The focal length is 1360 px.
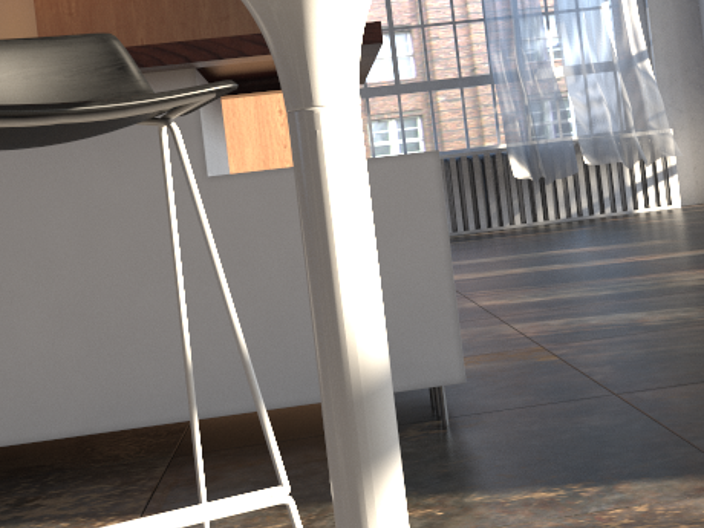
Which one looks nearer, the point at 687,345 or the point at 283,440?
the point at 283,440

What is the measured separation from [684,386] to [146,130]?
1.46 metres

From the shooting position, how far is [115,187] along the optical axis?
315 cm

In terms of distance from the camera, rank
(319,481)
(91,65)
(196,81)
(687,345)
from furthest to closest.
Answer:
(687,345), (196,81), (319,481), (91,65)

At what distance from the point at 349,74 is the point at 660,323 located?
391 centimetres

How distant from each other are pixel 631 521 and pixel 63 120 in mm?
1225

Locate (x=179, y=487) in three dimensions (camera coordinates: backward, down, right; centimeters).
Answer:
(-299, 48, -36)

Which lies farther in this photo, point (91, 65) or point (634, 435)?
point (634, 435)

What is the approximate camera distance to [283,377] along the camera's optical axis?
3.19 metres

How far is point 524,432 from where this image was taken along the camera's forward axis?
307 cm

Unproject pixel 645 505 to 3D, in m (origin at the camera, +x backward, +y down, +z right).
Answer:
(-2.28, 0.41, 0.50)

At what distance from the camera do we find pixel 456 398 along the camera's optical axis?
12.0 ft

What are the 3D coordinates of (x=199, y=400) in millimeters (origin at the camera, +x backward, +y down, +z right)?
(-3185, 310, -345)

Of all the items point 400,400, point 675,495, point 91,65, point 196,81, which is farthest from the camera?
point 400,400

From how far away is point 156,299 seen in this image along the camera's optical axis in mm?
3171

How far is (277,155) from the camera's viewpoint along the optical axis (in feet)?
17.2

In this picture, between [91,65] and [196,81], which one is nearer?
[91,65]

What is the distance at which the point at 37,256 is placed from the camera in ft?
10.4

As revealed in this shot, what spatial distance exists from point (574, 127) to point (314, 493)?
12.3 metres

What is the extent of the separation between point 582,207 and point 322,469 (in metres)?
11.7

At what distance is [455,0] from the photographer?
14.5 meters

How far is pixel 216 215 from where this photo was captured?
317 cm

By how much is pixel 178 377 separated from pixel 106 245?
0.34 m
